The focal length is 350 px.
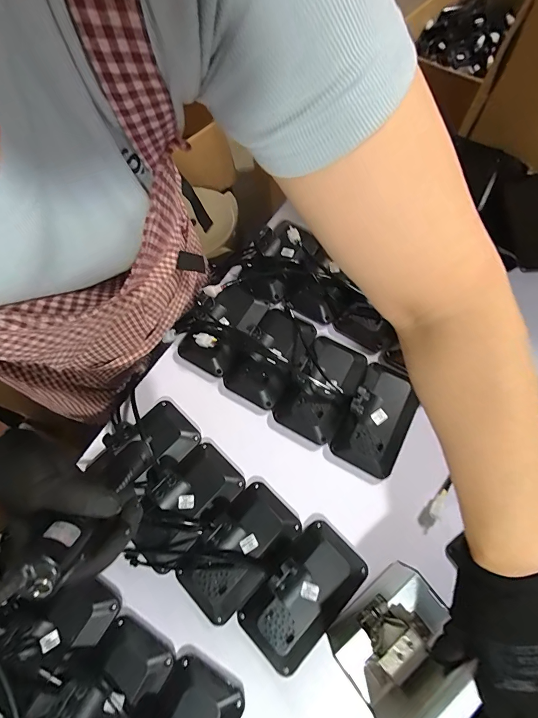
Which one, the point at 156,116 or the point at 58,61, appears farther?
the point at 156,116

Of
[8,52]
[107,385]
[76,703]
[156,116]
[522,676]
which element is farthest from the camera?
[107,385]

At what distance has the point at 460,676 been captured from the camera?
0.30 m

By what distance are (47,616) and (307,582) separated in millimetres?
319

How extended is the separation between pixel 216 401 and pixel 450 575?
39.0 cm

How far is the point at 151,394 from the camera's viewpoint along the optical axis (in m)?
0.55

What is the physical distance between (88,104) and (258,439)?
17.34 inches

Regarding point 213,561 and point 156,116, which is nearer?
point 156,116

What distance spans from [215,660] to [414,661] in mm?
235

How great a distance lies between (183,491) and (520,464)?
1.284ft

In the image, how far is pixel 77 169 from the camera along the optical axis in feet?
0.63

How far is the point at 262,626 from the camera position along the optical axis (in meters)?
0.42

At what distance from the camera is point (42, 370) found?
465mm

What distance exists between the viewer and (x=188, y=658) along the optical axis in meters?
0.42

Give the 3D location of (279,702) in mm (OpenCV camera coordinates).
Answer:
(12, 400, 409)

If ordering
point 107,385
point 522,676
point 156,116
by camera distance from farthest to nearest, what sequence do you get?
point 107,385
point 522,676
point 156,116

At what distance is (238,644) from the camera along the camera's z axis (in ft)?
1.40

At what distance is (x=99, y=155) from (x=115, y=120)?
0.065 feet

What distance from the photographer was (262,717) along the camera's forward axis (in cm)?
40.6

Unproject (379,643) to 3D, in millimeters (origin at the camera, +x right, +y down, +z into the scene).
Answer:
(113, 289, 357)

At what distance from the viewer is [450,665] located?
31.9cm

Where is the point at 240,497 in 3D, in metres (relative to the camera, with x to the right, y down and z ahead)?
(-0.040, 0.191, 0.484)

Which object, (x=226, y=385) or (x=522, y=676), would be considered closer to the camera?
(x=522, y=676)
